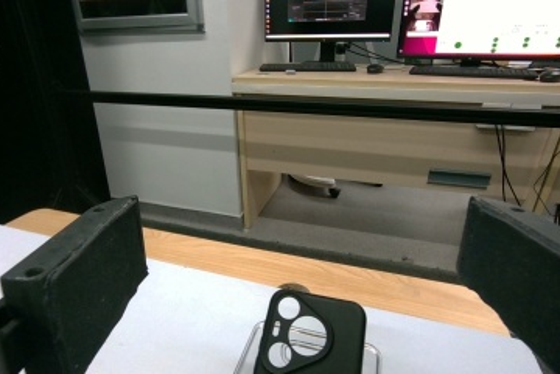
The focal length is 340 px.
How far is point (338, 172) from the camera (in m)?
1.465
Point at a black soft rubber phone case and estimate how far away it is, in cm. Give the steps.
Position in the image: (313, 337)
Edges: (263, 331), (364, 331)
Size in the image = 364 - 263 = 101 px
Real size ~ 7.7 cm
Distance = focal length * real size / size in the image = 340 * 7.7 / 101 = 25.9 cm
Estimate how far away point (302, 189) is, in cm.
214.0
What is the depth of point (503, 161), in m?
1.164
